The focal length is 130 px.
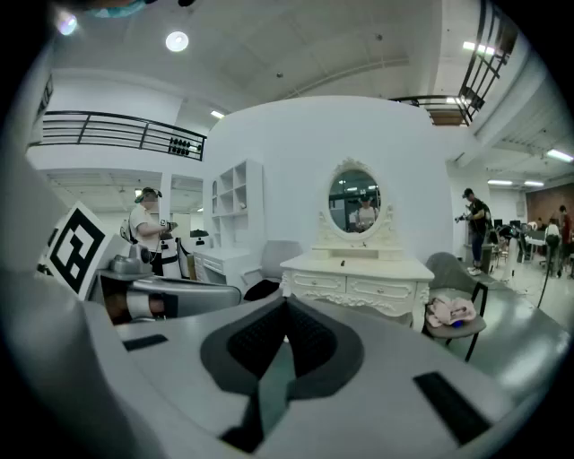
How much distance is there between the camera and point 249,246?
1.508m

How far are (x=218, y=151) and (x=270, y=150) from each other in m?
1.583

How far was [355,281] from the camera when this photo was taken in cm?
72.3

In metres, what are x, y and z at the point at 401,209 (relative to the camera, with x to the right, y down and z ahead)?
(0.863, -0.157, 0.860)

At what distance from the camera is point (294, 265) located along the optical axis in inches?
38.06

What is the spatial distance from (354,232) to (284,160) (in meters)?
1.106

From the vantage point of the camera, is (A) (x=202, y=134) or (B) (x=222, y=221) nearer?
(B) (x=222, y=221)

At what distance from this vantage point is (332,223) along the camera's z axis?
1164mm

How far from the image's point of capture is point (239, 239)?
1.814 meters

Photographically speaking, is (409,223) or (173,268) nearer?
(409,223)

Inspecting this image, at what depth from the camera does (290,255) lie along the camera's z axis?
141.6 centimetres

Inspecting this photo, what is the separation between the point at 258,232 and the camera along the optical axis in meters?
1.616

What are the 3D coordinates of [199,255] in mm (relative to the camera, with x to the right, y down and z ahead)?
(-1203, 341, 1611)

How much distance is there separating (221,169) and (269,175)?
51.00 inches

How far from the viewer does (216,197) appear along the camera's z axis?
195.0 centimetres

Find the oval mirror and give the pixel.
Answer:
(352, 199)

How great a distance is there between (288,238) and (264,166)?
1.014 metres

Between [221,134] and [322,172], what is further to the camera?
[221,134]
